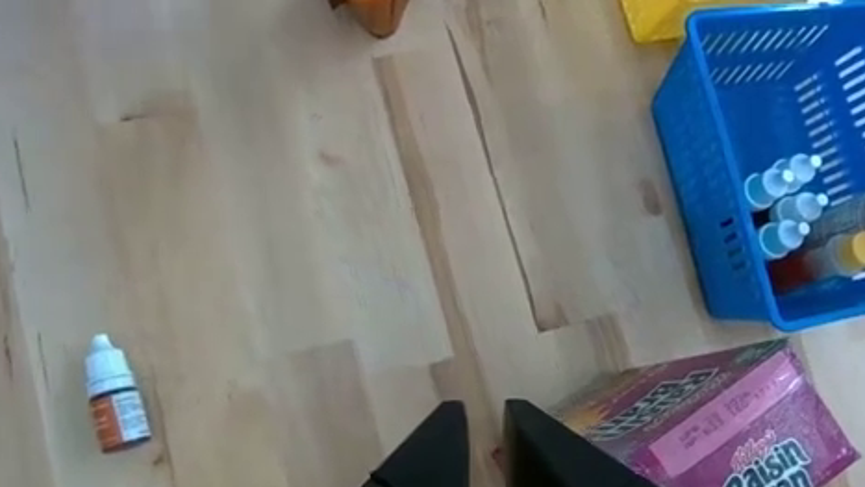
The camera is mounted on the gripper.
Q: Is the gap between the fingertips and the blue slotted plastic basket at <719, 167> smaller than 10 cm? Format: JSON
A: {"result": false}
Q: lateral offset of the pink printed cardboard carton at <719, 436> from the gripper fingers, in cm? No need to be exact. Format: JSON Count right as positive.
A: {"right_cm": 7}
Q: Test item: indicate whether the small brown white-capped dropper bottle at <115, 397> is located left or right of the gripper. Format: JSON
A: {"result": "left"}
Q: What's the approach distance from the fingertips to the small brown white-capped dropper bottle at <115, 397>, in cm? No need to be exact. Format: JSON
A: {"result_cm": 12}
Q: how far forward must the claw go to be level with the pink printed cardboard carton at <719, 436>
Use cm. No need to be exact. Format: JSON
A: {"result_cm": 5}
